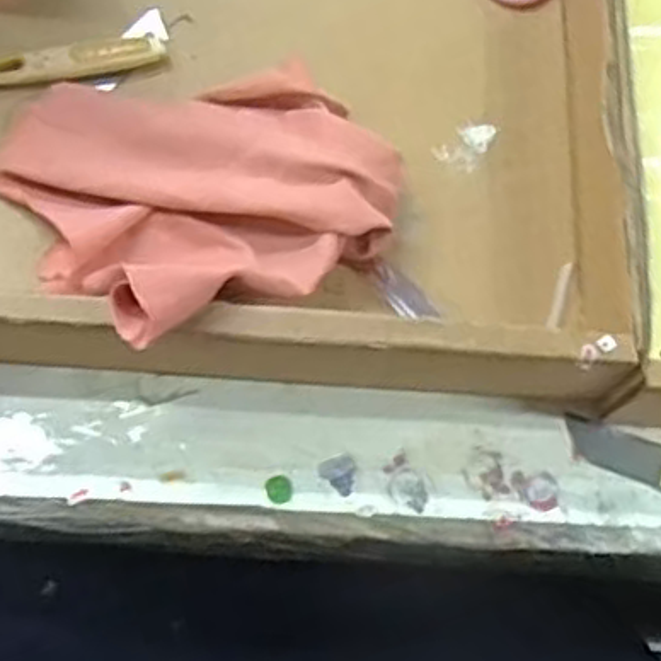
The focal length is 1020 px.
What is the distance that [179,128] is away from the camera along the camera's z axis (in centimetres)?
42.7

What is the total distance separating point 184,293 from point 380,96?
0.16m

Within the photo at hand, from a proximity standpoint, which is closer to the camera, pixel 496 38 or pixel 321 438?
pixel 321 438

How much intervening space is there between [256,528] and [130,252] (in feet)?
0.40

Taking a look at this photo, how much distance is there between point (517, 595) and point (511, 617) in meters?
0.01

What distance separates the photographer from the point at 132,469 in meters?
0.40

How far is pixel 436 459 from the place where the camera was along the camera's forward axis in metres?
0.41

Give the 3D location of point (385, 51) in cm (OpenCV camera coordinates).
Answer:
(2.6, -13.0, 46.8)

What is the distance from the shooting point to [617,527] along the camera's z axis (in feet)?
1.33

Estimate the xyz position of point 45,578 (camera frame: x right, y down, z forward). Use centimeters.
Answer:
(-13.7, 11.8, 49.9)

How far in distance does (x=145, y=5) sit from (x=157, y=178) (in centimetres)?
10.1

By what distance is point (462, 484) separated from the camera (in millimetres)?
406

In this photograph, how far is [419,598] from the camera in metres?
0.56

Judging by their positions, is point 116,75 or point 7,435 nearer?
point 7,435

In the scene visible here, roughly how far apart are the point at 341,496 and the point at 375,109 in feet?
0.57

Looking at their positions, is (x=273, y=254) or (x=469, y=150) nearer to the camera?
(x=273, y=254)

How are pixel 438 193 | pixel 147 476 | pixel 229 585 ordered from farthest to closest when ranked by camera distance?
pixel 229 585 → pixel 438 193 → pixel 147 476

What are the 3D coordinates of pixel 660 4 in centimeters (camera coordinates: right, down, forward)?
(15.5, -15.4, 47.2)

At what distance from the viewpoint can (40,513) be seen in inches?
15.51

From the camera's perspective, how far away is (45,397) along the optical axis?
408mm

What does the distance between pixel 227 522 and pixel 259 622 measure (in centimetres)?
16.1

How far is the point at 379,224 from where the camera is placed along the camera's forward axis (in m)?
0.41

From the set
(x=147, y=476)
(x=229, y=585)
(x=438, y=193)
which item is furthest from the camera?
(x=229, y=585)
